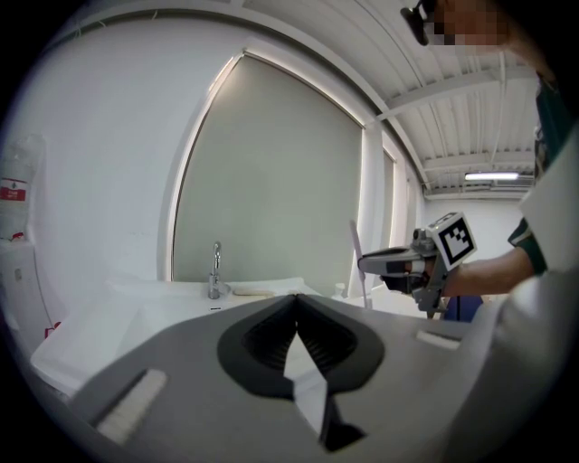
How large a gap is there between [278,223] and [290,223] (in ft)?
0.318

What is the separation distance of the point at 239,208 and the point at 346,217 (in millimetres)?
975

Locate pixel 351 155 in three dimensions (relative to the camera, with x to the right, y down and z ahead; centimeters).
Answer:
(65.2, -81.0, 127.6)

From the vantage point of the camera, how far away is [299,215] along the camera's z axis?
3.165ft

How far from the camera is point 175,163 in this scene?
472 millimetres

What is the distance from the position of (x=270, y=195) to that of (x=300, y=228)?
31.5cm

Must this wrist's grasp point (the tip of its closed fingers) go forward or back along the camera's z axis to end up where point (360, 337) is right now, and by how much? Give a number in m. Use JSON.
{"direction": "back", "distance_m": 0.064}

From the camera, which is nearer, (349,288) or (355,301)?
(355,301)

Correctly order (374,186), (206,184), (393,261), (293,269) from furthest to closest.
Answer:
1. (374,186)
2. (293,269)
3. (206,184)
4. (393,261)

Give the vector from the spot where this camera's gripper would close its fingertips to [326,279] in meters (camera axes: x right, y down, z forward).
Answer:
(0.310, 0.387, 1.043)

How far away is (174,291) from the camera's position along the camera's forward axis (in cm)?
42.9

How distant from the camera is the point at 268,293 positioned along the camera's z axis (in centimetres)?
63.0

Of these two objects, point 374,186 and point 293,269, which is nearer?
point 293,269

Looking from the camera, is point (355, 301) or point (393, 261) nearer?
point (393, 261)

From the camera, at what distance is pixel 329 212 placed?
112.9cm

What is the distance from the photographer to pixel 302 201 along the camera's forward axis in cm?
97.1

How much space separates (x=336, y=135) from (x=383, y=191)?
0.810 metres

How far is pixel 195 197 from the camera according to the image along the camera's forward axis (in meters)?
0.621

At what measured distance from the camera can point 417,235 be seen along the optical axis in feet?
0.640

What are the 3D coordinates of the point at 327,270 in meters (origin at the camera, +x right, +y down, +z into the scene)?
(0.323, 0.355, 1.152)

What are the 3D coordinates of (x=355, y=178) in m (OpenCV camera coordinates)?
(0.703, -0.560, 1.327)

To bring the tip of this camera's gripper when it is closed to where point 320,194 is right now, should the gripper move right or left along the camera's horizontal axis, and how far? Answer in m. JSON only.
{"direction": "right", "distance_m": 0.236}

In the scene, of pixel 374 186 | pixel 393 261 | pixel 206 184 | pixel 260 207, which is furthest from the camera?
pixel 374 186

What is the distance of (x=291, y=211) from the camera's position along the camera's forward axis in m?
0.927

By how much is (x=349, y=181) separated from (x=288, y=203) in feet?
2.539

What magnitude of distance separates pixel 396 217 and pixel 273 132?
2227 mm

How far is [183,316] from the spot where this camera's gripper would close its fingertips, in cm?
57.3
